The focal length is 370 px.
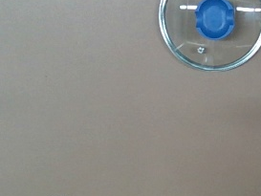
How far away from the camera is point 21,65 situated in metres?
0.65

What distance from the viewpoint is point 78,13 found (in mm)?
612

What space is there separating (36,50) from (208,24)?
0.29m

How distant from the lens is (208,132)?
0.62 metres

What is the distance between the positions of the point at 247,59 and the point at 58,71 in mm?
312

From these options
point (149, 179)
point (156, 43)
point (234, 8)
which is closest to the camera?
point (234, 8)

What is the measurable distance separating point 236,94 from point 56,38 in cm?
30.7

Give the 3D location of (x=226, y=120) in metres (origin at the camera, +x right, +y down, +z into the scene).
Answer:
(0.160, 0.039, 0.607)

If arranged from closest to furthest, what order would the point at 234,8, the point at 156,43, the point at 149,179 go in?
the point at 234,8
the point at 156,43
the point at 149,179

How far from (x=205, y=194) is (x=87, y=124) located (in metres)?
0.24

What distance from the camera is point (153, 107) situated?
62.6 centimetres

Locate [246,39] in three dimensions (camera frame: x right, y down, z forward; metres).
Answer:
(0.183, -0.093, 0.566)

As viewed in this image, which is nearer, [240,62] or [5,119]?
[240,62]

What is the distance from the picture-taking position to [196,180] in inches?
25.37

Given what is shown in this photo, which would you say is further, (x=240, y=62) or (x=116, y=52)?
(x=116, y=52)

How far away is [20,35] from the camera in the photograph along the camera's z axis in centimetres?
64.1

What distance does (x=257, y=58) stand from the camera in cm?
57.0

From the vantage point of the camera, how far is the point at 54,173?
0.69 m

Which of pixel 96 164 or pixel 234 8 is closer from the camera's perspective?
pixel 234 8

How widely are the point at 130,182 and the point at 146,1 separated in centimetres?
31.5

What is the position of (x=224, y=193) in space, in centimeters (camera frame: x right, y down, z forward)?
(16.6, 16.9, 64.0)

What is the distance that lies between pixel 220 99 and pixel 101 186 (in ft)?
0.86

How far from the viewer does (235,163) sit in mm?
623
